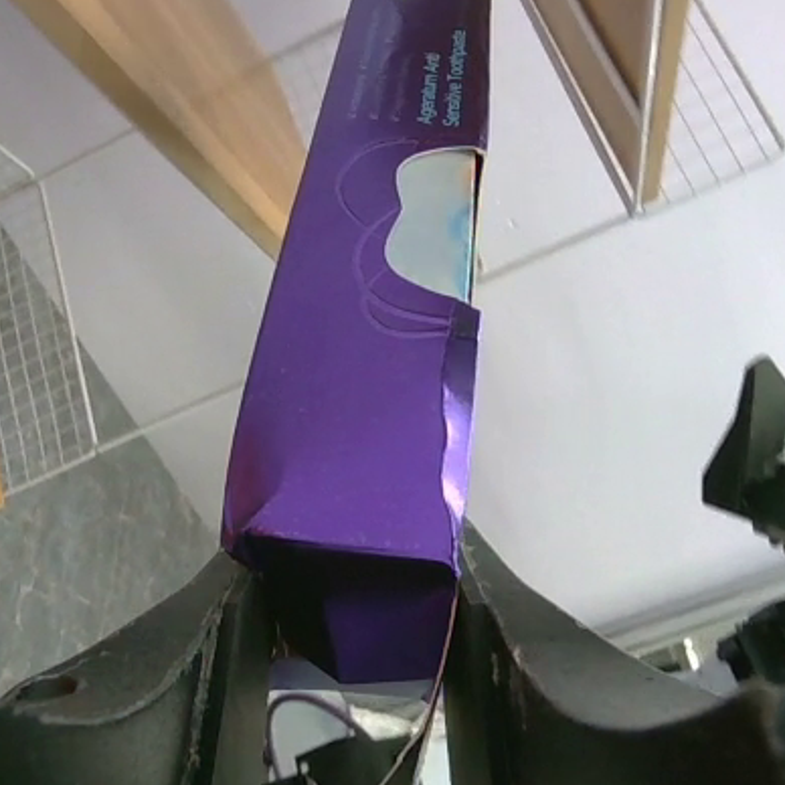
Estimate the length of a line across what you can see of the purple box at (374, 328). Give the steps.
Actual size ≈ 3.7 cm
Edges: (264, 317), (476, 340)
Size in the image = √((476 - 264)² + (340 - 317)²) = 213 px
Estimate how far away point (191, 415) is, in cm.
71.5
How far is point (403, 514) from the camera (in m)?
0.12
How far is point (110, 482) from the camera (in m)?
0.62
